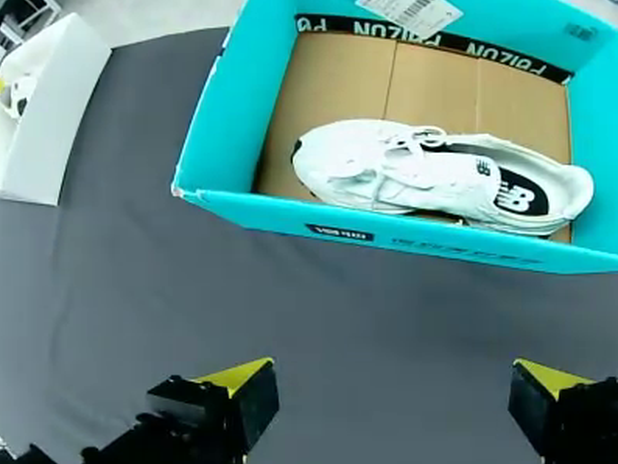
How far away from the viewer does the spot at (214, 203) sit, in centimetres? 24.6 centimetres
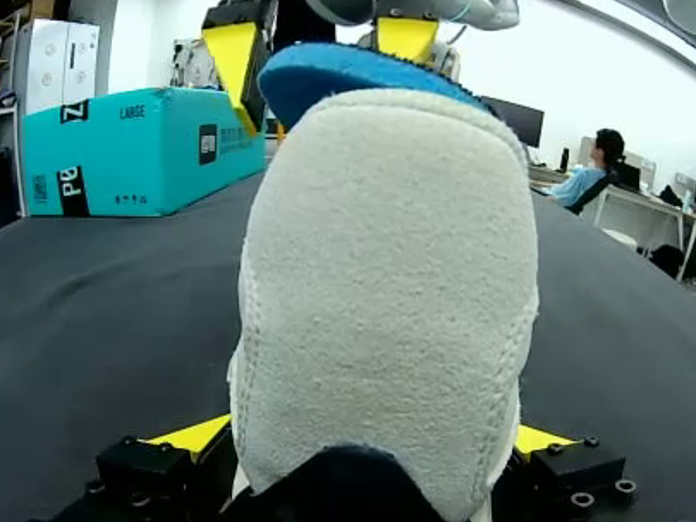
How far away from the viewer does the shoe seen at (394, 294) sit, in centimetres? 5.8 centimetres
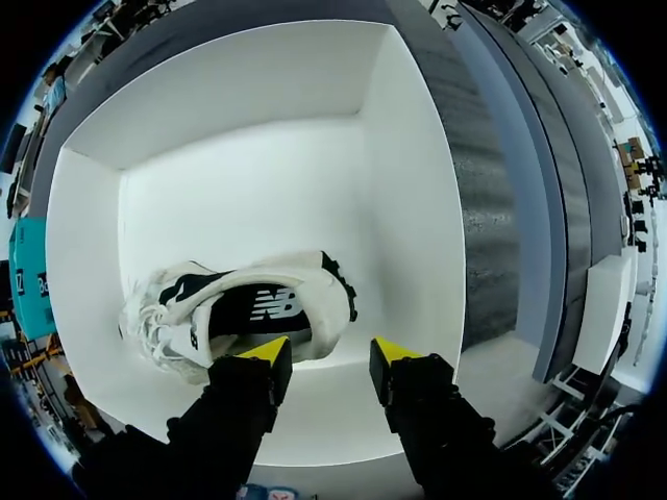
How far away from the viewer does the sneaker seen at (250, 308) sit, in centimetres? 19.1 centimetres
